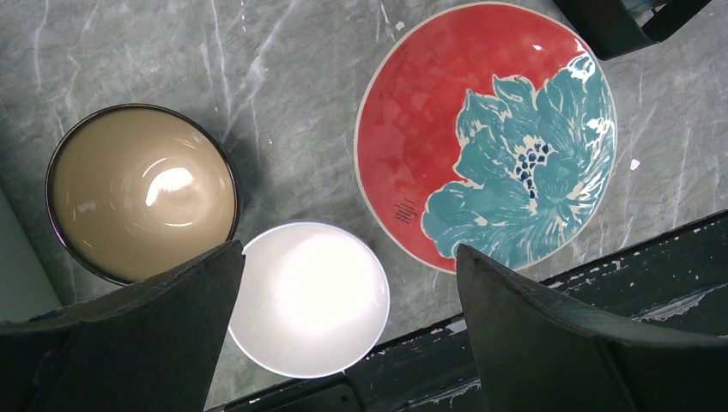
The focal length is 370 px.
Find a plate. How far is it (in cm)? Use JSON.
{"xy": [486, 129], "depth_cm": 30.8}
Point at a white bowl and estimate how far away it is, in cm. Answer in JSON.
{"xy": [312, 305], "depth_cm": 31.0}
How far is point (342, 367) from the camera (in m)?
0.271
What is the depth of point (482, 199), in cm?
31.6
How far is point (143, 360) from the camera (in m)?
0.083
